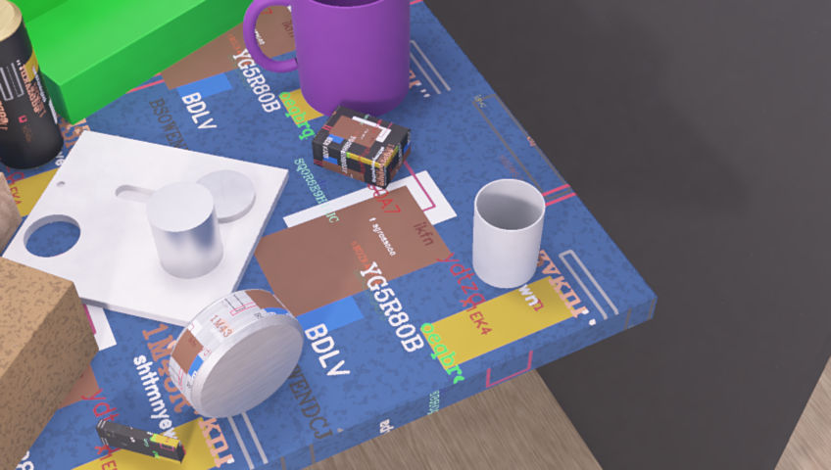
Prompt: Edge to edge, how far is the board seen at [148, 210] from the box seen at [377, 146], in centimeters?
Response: 2.3

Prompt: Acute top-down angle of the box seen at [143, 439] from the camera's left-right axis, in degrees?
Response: 16

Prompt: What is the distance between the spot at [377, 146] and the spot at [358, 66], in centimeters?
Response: 6.7

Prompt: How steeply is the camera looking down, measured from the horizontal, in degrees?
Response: 50

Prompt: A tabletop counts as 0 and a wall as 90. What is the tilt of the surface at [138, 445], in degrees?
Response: 90

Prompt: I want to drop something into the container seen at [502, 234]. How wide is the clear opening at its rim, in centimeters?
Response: 4.6

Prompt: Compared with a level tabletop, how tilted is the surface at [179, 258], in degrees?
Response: 90

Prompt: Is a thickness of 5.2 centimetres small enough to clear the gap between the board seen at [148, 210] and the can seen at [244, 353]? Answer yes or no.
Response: No

